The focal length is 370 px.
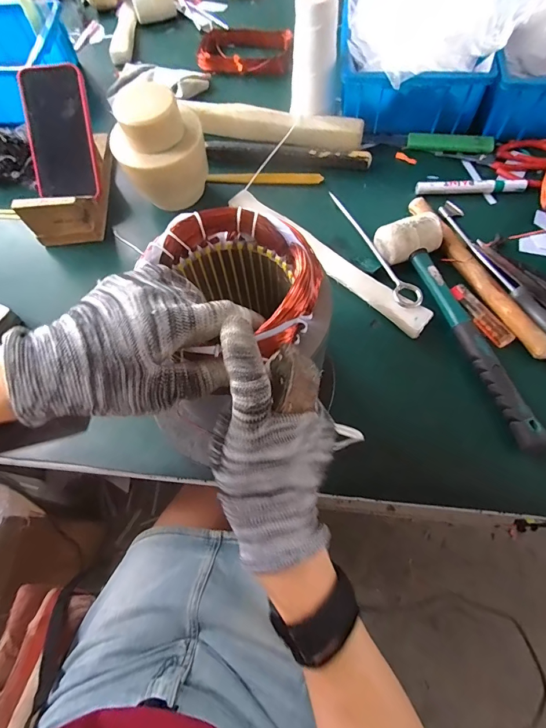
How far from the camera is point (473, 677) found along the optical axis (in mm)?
861

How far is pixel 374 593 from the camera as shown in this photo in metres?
0.999

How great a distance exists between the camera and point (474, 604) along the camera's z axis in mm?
901

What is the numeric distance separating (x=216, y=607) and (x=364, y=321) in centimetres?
39.0

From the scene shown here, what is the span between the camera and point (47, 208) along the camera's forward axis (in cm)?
44.8

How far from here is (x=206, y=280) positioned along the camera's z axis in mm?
327

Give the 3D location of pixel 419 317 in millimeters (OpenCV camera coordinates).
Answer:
(162, -52, 409)

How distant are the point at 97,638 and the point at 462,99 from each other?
83.7cm

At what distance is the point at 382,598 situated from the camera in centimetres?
99.2

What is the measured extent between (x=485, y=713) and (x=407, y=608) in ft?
0.768

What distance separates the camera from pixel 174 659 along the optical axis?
42.7 centimetres

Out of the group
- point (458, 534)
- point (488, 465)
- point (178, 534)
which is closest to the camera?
point (488, 465)

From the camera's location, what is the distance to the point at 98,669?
41.9 cm

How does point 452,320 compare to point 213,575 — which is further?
point 213,575

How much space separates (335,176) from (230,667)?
2.101ft

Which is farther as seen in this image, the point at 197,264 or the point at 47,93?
the point at 47,93

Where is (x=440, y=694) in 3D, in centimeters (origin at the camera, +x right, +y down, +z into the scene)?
(40.1, 78.9, 88.4)

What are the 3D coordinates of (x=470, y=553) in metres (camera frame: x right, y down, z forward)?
(0.501, 0.479, 0.936)

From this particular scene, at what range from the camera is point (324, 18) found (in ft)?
1.487

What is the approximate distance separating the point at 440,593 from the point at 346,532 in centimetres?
26.7

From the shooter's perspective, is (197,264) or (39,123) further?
(39,123)

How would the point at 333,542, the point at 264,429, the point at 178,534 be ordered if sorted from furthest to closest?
the point at 333,542 > the point at 178,534 > the point at 264,429

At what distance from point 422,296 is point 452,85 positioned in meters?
0.309
